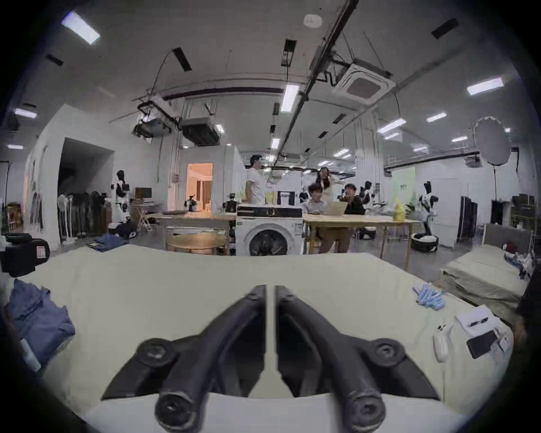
How far does the camera sit from point (389,250)? 276 centimeters.
Could you tell me how far apart point (233,195) and point (185,96) really are? 327 centimeters.
What's the camera's distance to point (401,236)? 363 centimeters.
